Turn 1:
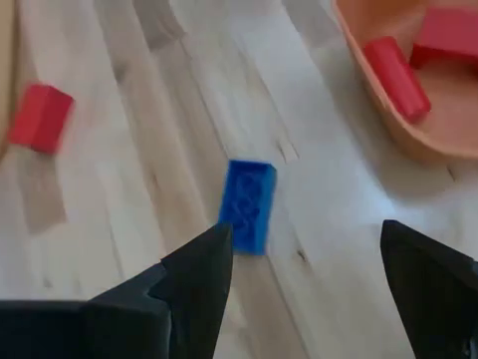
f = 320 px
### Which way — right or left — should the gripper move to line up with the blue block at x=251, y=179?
left

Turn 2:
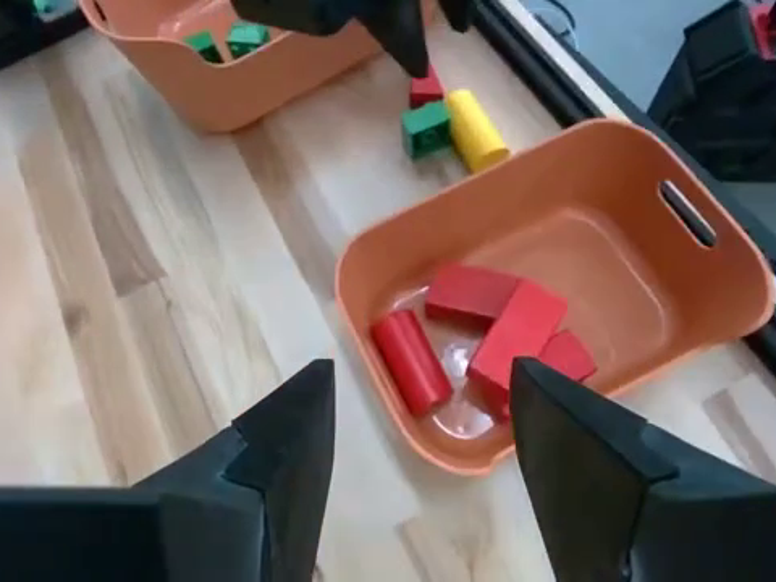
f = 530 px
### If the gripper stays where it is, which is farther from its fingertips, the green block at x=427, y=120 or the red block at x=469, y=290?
the green block

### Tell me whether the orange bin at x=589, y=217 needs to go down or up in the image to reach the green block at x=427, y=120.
up

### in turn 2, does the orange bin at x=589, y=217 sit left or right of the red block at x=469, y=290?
right

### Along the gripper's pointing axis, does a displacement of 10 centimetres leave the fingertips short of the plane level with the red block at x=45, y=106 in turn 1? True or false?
true

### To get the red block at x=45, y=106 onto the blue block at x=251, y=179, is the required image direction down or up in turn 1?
down

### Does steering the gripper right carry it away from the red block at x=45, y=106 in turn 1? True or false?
true

